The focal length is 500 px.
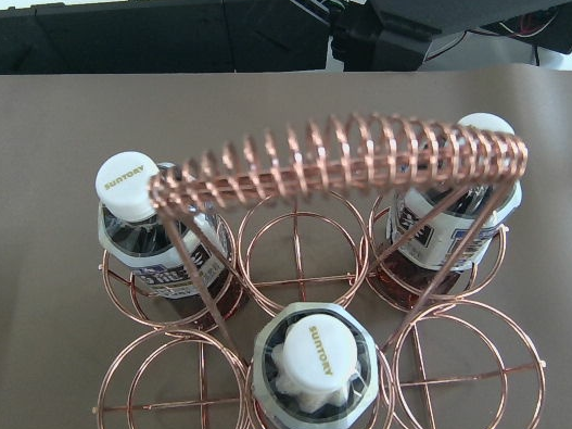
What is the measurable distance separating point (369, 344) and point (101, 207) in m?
0.157

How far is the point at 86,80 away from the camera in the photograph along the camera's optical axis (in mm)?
505

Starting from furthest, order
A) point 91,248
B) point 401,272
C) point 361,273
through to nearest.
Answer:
point 91,248 → point 401,272 → point 361,273

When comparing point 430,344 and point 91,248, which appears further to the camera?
point 91,248

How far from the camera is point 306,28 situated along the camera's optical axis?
52.4 cm

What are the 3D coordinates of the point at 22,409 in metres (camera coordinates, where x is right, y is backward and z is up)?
(-0.211, -0.402, -0.157)

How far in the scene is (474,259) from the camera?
31.4 centimetres

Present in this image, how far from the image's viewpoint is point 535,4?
0.499 m

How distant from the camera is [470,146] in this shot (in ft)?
0.387

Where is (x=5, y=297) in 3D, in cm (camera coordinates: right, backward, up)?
(-24.3, -43.3, -7.2)

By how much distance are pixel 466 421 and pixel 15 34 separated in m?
0.544

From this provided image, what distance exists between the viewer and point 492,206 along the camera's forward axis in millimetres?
150

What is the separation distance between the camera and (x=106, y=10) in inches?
18.81

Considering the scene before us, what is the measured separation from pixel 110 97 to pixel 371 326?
1.093 ft

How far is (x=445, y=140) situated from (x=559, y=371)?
37.0 centimetres

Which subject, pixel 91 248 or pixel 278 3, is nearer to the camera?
pixel 91 248

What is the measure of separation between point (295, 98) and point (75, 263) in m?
0.257

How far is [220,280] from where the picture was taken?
0.334m

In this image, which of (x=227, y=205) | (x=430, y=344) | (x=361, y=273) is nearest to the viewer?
(x=227, y=205)

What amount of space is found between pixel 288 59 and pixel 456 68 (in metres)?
0.219

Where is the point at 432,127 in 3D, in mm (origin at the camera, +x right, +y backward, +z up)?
(34, -118, 20)

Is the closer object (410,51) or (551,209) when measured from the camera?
(551,209)

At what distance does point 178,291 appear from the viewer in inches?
12.28
